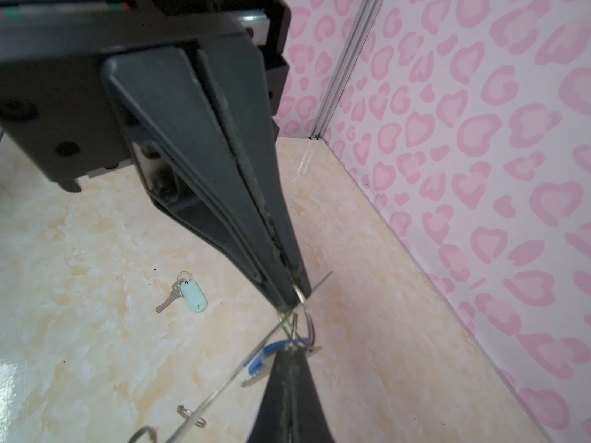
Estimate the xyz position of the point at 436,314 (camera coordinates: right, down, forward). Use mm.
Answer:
(269, 166, 482)

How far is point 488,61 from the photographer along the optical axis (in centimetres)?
45.6

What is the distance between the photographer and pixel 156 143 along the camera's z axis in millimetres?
68

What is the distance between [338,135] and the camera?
78.9 cm

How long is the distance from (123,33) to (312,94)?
77.1 cm

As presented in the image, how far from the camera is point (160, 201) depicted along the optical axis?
101 millimetres

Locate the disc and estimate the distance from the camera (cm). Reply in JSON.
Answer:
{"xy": [191, 414], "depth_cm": 26.1}

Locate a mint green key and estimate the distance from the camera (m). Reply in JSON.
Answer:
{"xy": [193, 296], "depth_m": 0.340}

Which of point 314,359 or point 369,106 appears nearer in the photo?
point 314,359

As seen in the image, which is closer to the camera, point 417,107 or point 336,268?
point 336,268

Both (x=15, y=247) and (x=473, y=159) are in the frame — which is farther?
(x=473, y=159)

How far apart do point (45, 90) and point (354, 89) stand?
771 millimetres

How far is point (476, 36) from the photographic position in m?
0.467

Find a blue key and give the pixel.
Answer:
[262, 357]

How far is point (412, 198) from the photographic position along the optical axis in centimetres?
59.4

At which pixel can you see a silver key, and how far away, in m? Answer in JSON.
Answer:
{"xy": [168, 301], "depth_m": 0.325}

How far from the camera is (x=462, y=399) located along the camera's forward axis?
38.7cm

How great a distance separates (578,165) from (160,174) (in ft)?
1.795

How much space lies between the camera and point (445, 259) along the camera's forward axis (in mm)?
540

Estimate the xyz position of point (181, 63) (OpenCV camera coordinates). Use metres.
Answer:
(-0.031, -0.040, 0.067)

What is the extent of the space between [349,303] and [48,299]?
41.0cm
